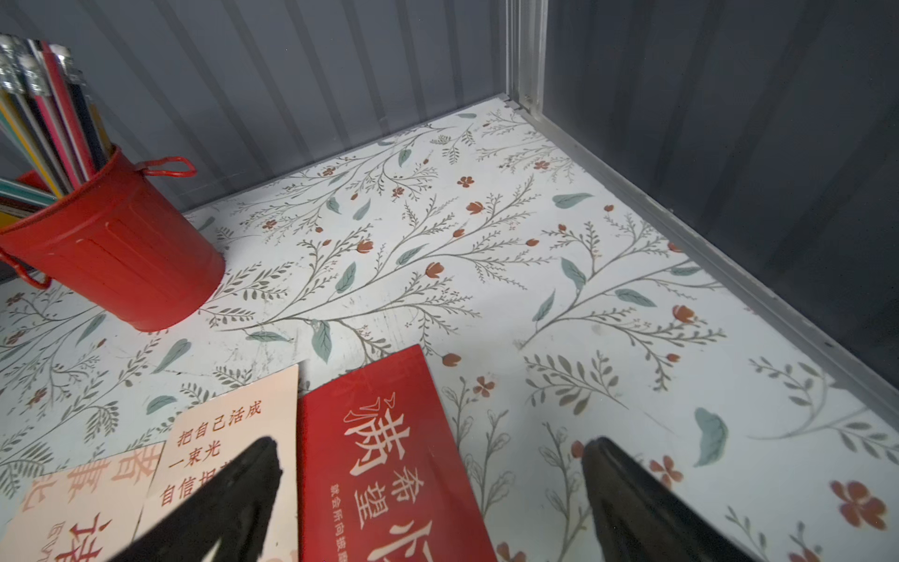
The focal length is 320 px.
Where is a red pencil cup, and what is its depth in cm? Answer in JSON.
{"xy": [110, 240], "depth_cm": 22.0}
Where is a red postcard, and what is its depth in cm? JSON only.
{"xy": [388, 498], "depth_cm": 16.1}
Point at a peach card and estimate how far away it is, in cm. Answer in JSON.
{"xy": [76, 518], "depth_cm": 18.7}
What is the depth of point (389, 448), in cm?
17.6
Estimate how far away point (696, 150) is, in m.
0.248
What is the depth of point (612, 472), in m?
0.082
